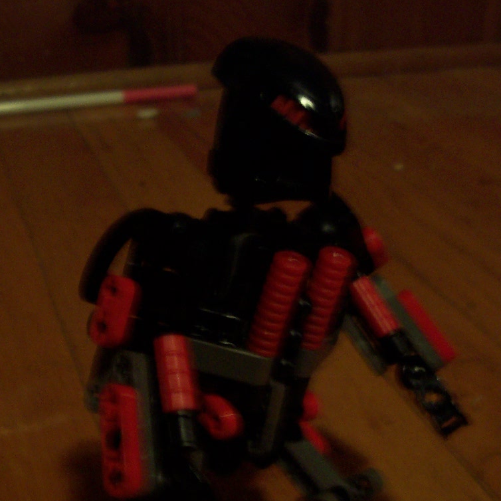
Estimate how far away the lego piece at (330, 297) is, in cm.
19.7
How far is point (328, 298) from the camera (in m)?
0.19
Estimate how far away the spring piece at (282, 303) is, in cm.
18.3
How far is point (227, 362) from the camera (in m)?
0.18
